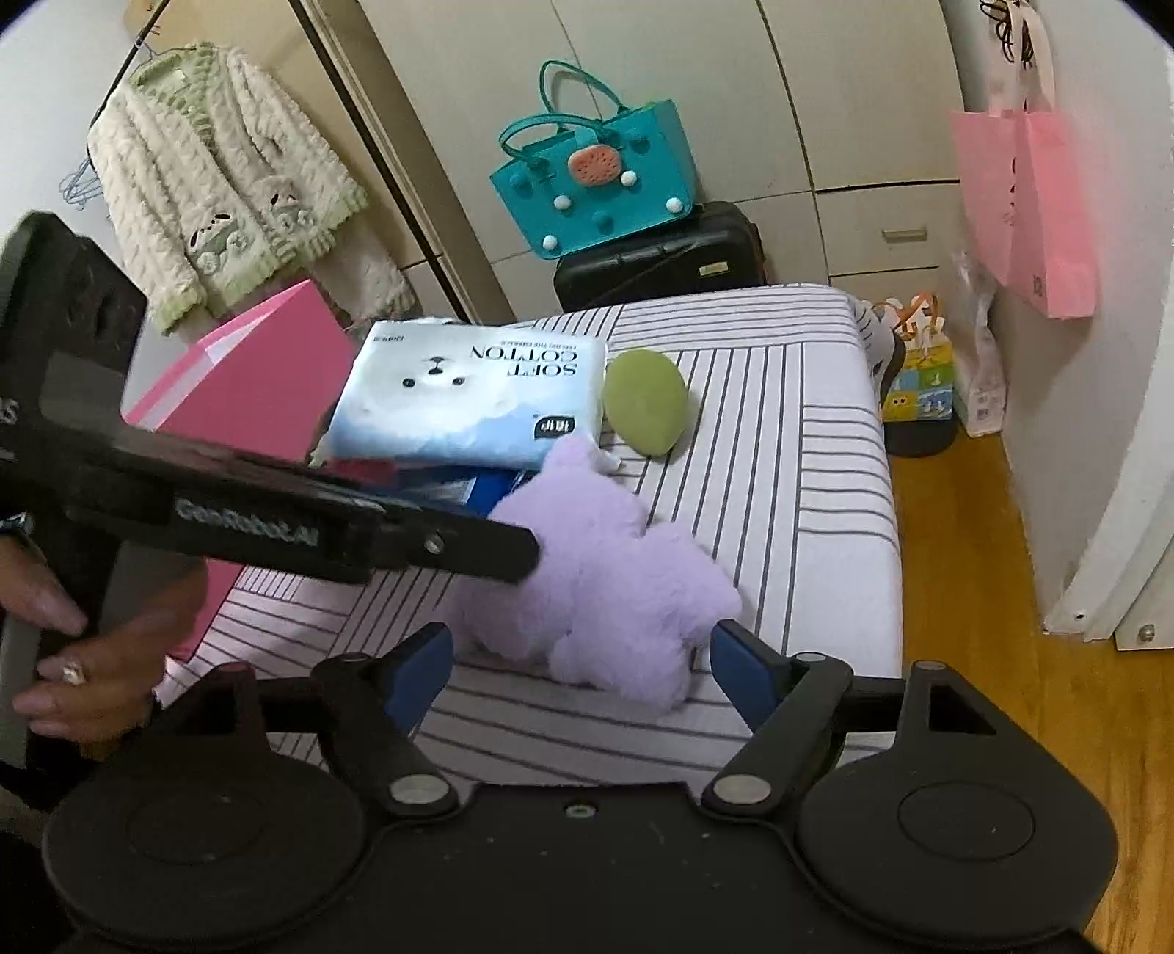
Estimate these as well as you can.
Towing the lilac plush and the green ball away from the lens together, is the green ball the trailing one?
No
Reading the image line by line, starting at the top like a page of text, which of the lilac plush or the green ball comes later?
The lilac plush
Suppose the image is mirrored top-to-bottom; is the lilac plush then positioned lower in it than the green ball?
No
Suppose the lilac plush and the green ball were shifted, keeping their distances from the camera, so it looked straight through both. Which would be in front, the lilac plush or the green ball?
The lilac plush
